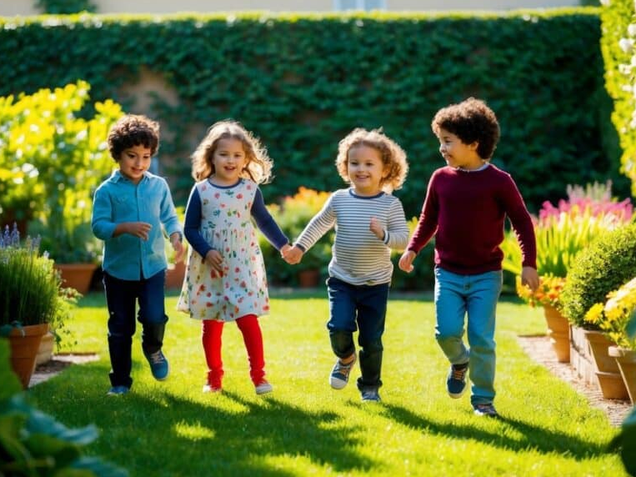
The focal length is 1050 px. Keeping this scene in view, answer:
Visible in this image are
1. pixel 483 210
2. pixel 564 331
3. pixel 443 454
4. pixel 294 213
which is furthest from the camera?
pixel 294 213

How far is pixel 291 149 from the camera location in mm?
13531

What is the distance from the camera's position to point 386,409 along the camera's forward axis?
202 inches

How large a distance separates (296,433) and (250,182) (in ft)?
5.47

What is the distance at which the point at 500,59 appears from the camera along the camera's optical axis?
43.7ft

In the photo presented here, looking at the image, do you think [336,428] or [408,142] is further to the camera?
[408,142]

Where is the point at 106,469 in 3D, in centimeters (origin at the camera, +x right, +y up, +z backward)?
(-52, -56, -255)

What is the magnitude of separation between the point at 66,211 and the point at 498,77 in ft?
19.6

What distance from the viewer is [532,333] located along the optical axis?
323 inches

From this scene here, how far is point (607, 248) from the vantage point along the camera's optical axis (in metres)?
5.82

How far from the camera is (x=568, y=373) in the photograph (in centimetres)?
654

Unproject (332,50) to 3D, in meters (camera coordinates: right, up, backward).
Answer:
(0.18, 2.41, -13.45)

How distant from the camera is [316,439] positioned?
4.38m

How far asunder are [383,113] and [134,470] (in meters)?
10.1

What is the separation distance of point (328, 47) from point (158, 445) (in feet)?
32.2

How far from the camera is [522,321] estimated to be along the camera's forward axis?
881cm

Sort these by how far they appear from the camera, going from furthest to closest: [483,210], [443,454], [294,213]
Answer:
[294,213] > [483,210] > [443,454]

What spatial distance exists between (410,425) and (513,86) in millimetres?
9427

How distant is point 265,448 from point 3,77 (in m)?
10.5

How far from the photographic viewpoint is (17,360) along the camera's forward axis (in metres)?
5.48

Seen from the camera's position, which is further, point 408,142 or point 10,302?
point 408,142

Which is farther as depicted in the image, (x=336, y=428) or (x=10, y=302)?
(x=10, y=302)

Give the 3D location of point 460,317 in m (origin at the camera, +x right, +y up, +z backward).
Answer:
(0.69, -0.38, -5.11)
